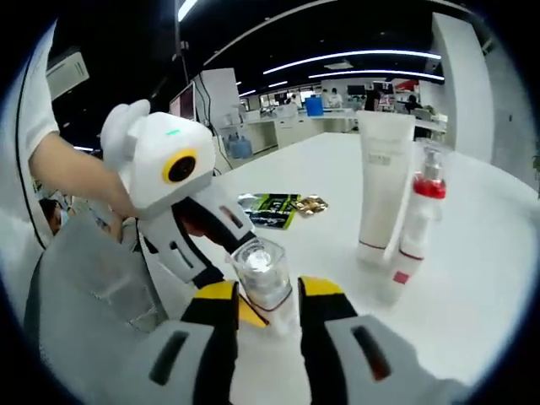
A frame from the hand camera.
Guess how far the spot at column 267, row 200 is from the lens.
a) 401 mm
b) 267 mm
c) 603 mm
a
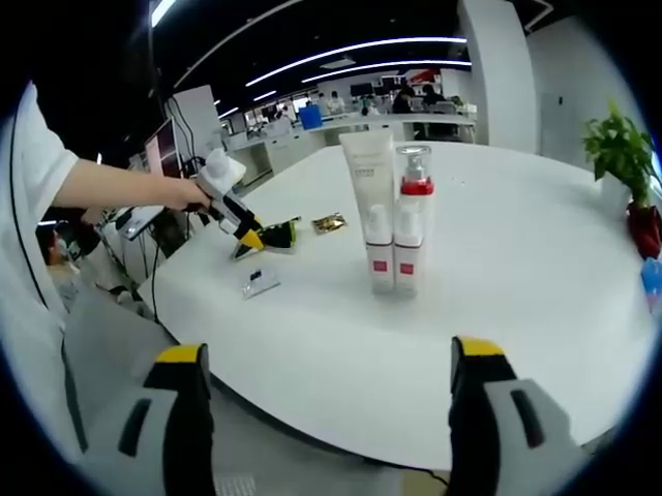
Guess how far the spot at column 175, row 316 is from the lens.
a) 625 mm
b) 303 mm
b
